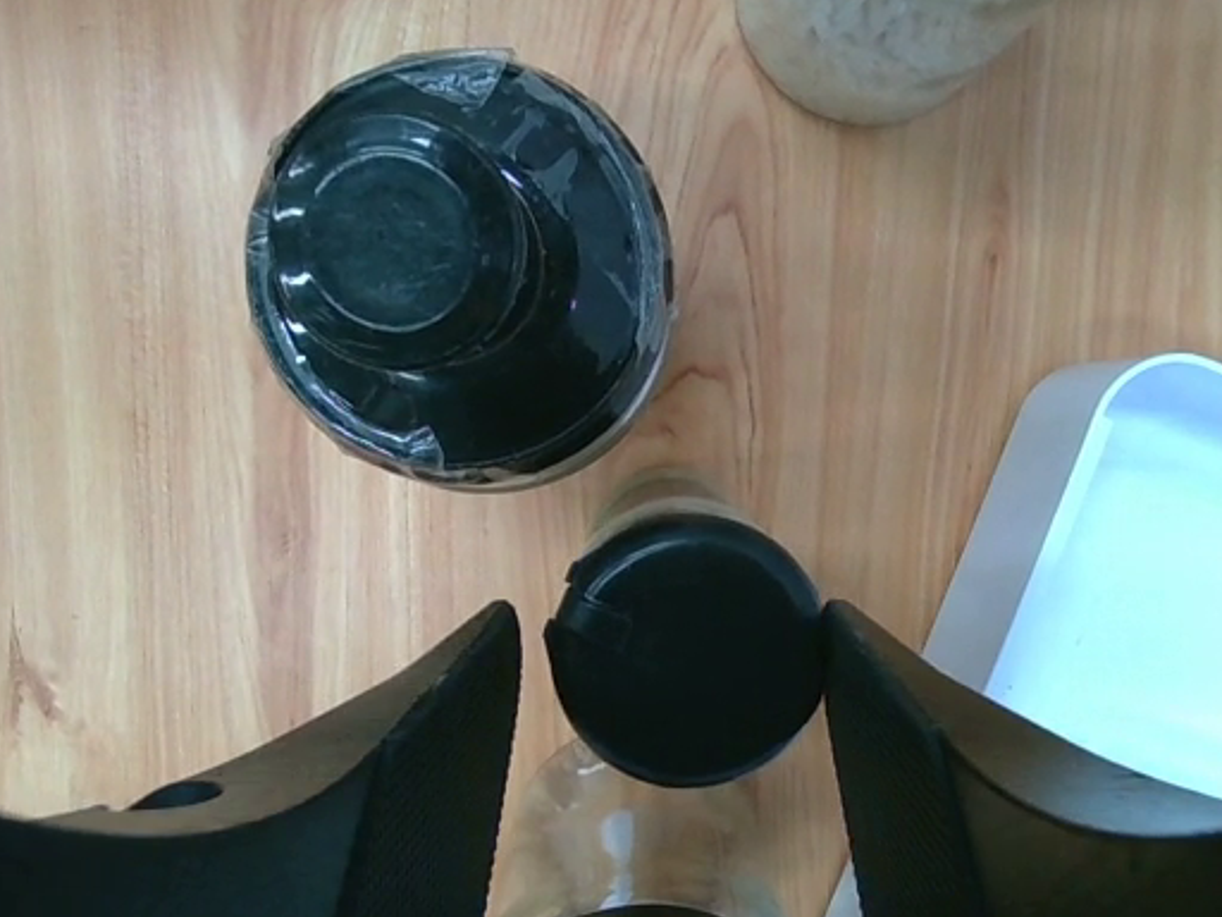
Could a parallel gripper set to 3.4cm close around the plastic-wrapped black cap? No.
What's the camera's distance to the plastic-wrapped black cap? The image puts the plastic-wrapped black cap at a depth of 8.7cm.
